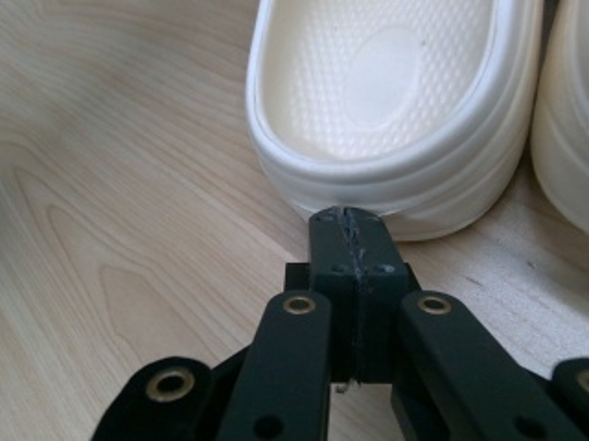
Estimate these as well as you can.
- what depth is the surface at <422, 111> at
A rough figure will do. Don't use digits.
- One hundred two millimetres.
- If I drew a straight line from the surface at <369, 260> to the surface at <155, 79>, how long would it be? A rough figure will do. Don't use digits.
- One hundred ninety-four millimetres.
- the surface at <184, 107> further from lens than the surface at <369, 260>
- Yes.
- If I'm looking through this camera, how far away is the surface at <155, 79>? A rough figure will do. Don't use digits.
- Two hundred twenty-seven millimetres.
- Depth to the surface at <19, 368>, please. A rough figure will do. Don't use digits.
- One hundred seventy-two millimetres.
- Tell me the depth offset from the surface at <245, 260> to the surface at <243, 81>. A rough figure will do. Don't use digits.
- Forty-five millimetres.
